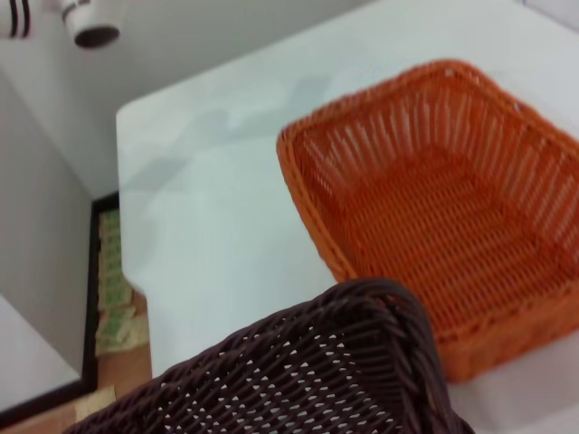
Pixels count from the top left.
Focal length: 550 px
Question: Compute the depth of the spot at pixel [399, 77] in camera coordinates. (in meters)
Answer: The spot at pixel [399, 77] sits about 0.53 m away.

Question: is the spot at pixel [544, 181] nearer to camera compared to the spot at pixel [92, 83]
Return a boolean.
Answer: True

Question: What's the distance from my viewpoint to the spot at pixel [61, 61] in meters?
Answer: It's about 1.58 m away.

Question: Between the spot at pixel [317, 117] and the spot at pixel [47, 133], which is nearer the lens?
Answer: That would be the spot at pixel [317, 117].

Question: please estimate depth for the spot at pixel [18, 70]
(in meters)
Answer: Close to 1.59 m.

